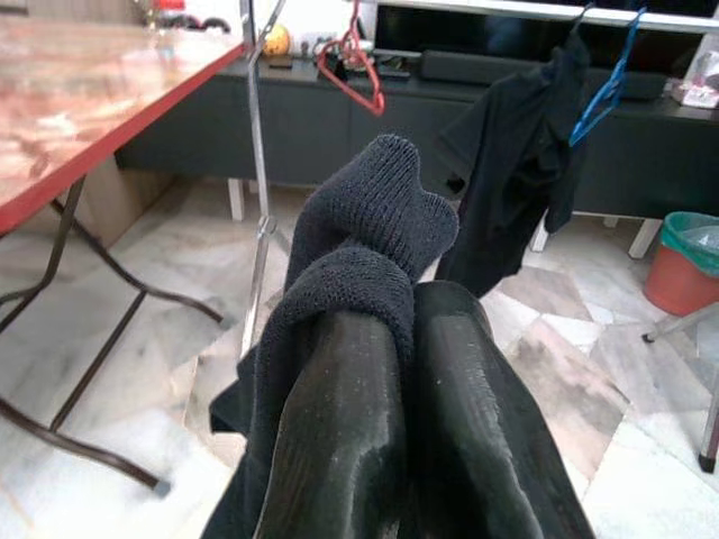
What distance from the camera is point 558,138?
0.848m

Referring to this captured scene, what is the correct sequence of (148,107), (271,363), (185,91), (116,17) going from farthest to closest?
(116,17) → (185,91) → (148,107) → (271,363)

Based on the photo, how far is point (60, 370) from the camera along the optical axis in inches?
42.50

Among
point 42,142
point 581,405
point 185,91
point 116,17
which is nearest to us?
point 42,142

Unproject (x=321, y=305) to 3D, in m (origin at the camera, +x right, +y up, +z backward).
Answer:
(-0.007, -0.006, -0.076)

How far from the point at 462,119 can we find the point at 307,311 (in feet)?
2.404

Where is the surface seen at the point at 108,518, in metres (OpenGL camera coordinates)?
(-0.463, -0.450, -0.820)

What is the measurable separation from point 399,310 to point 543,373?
1.232 m

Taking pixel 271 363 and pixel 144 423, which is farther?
pixel 144 423

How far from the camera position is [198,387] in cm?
107.0

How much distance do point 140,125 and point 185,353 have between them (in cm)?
78.6

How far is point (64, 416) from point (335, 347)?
3.215 ft

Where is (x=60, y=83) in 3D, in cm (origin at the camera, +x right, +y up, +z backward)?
(-35.6, 21.9, -52.9)

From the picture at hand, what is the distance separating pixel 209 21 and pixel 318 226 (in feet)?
5.752

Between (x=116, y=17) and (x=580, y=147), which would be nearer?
(x=580, y=147)

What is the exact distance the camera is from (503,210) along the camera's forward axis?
95.2cm

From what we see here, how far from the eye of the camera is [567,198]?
98.0 centimetres

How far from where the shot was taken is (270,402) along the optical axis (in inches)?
3.38

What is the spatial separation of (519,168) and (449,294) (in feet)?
2.905

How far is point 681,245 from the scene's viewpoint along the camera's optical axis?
1335 mm

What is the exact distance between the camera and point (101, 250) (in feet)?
3.492

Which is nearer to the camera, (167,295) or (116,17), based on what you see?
(167,295)

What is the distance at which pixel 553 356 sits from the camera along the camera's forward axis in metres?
1.243
